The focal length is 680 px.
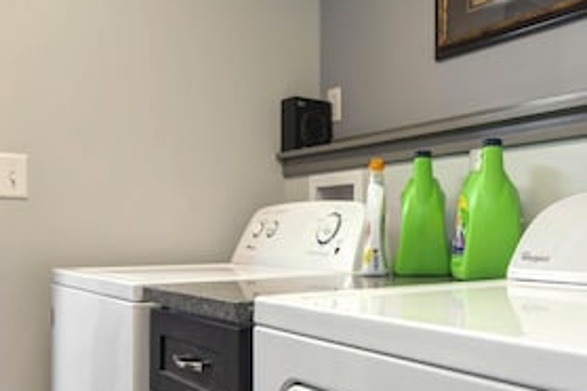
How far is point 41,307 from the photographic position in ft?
6.38

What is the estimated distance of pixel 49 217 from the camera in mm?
1978

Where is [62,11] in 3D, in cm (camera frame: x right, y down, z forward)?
(-62, -50, 204)

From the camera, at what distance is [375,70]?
2.17 m

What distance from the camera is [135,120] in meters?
2.12

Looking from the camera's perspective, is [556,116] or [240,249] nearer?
[556,116]

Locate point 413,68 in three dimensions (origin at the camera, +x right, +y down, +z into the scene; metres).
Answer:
(0.36, -0.37, 2.01)

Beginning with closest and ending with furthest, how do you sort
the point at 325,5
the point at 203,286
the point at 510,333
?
the point at 510,333 → the point at 203,286 → the point at 325,5

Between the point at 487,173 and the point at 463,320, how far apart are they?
827 millimetres

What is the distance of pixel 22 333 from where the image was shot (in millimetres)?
1921

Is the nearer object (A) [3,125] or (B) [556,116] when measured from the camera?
(B) [556,116]

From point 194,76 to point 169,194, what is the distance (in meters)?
0.38

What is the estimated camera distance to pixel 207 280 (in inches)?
54.6

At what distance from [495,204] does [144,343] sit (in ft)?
2.53

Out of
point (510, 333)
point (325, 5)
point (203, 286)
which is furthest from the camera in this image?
point (325, 5)

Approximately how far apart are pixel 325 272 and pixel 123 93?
2.79 feet

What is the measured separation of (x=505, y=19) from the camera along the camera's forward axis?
5.49 feet

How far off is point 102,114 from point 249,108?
47cm

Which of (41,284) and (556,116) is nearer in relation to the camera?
(556,116)

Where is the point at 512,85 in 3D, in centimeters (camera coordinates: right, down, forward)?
(55, -28, 166)

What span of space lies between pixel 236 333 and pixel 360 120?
1.36 meters

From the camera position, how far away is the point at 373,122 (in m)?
2.16

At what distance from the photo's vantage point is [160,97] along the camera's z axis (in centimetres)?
217
